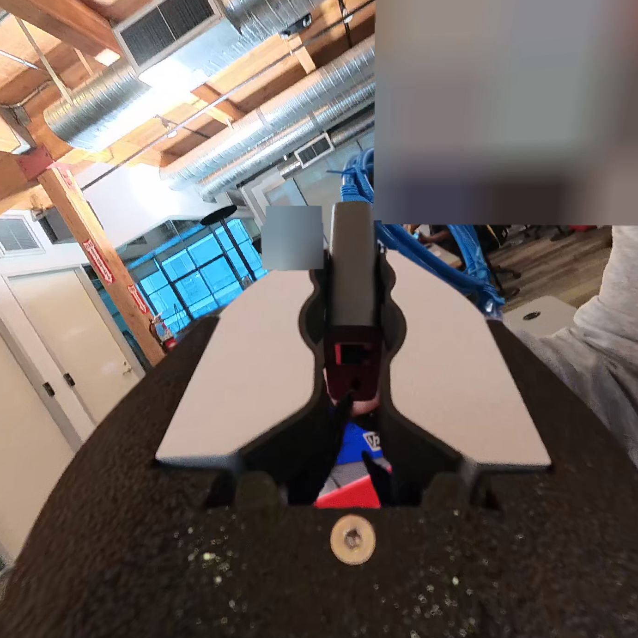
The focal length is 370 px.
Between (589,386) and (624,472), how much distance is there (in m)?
0.311

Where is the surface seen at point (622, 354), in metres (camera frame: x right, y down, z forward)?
(0.267, 0.029, 0.308)

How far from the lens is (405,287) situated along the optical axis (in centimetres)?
10.3

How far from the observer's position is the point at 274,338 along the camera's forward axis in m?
0.090

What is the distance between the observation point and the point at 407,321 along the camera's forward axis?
92mm

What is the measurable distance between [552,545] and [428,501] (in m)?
0.017

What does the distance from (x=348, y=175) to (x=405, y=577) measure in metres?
0.157

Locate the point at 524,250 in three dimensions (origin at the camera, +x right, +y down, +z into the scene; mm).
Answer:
(2328, -790, 3928)

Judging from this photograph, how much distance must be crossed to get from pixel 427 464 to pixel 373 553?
23 millimetres

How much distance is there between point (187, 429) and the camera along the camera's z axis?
72 millimetres

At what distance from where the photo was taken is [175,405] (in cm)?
7.6

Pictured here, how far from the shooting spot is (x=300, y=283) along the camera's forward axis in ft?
0.350

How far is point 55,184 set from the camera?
3494 mm

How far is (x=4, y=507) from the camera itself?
3.518m

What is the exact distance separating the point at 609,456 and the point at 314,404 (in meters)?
0.052

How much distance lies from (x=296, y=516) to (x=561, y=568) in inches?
1.37

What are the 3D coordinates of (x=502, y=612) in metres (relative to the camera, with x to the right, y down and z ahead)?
(0.022, 0.034, 0.046)

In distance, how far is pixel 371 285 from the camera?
0.383 feet
